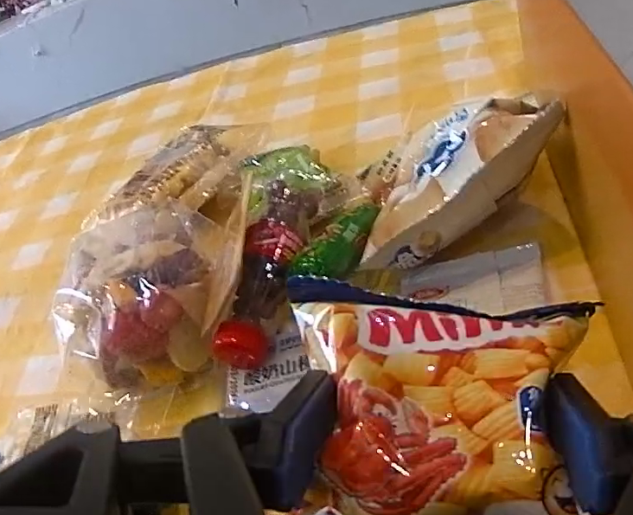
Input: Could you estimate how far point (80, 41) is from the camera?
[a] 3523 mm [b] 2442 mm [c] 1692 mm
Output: [c]
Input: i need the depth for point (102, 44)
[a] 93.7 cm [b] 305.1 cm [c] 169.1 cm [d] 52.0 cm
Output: [c]
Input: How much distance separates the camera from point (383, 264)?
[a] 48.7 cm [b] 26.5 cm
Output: [b]
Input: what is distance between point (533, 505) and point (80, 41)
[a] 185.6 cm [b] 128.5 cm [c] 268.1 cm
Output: [a]
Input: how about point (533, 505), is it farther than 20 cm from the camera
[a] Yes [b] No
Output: [b]
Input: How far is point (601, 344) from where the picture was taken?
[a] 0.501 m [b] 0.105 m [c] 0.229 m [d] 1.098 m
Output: [c]
